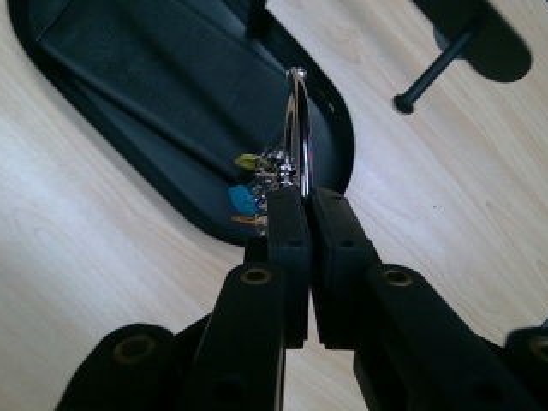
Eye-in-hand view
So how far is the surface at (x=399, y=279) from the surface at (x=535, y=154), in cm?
approx. 36.0 cm
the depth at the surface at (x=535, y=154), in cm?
approx. 35.0 cm
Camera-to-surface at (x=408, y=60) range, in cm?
approx. 33.2 cm
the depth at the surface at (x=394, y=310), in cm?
approx. 6.3 cm
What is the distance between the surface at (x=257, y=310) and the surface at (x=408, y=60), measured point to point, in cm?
approx. 33.0 cm
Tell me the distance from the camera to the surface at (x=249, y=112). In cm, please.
approx. 29.2 cm
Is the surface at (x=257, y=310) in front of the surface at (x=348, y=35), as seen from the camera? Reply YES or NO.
YES
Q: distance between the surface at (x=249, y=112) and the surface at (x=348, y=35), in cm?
approx. 11.9 cm
